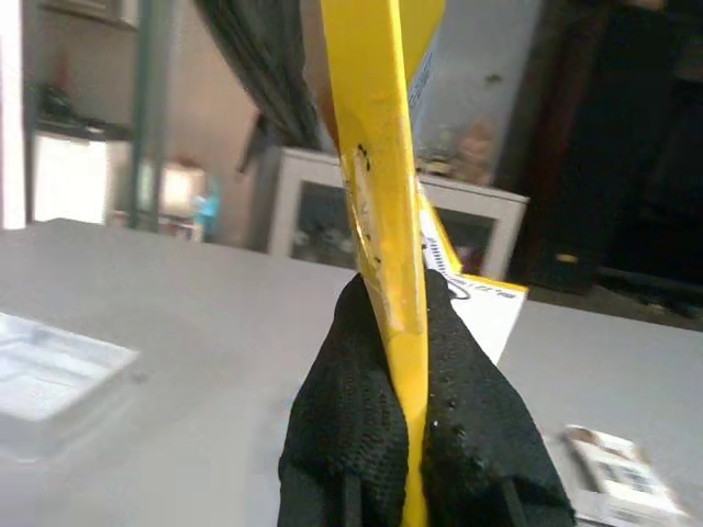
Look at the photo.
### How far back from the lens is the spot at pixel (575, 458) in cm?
40.1 cm.

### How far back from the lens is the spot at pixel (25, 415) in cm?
28.1 cm.

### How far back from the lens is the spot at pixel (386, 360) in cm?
6.3 cm.

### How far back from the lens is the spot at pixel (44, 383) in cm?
34.9 cm.

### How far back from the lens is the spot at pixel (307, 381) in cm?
6.7 cm.

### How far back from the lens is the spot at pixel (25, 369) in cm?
35.7 cm.

